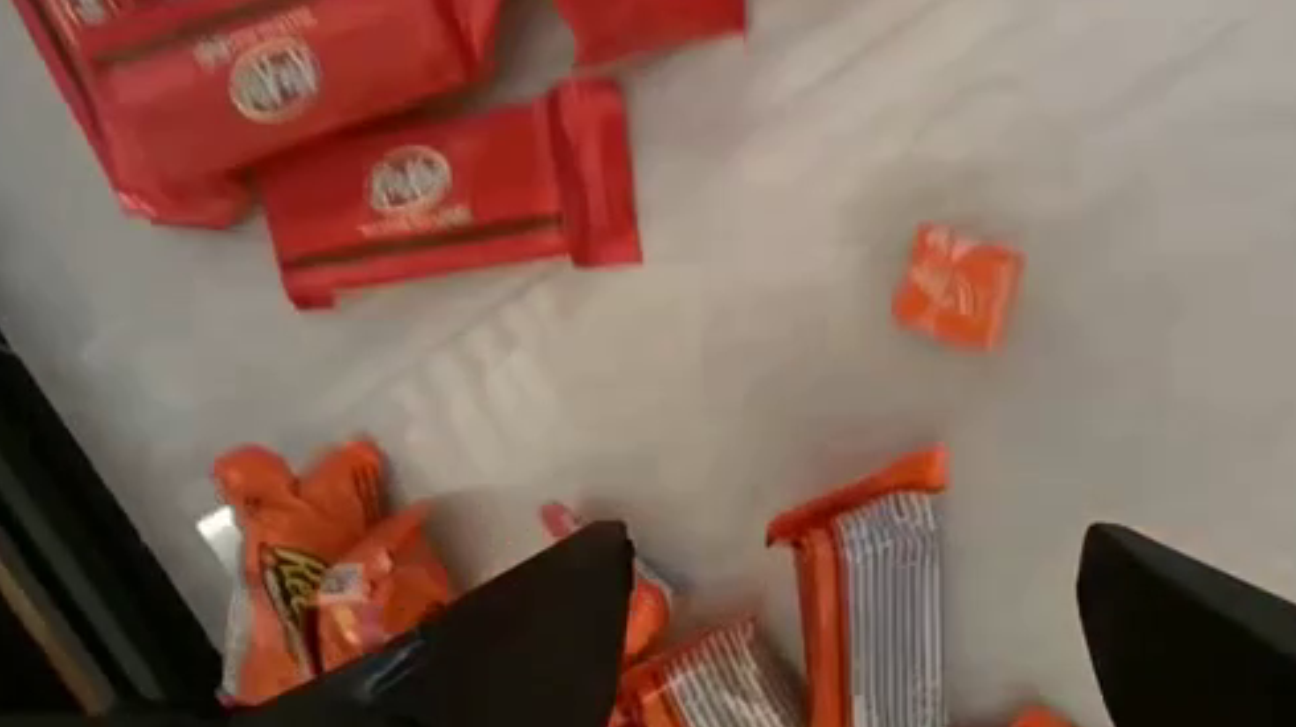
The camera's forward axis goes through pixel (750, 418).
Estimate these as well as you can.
where is the orange candy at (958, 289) relative to the camera? answer as x, y, z in cm, using x right, y down, z forward.
(4.1, -2.5, 16.9)
With axes x right, y down, z forward, give the vector in cm that goes from the camera to the orange wrapper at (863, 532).
(2.3, 2.3, 17.5)
Using the camera axes x right, y down, z forward, what are the x, y, z coordinates of the red candy bar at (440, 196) in cm?
(-6.7, -4.8, 18.4)
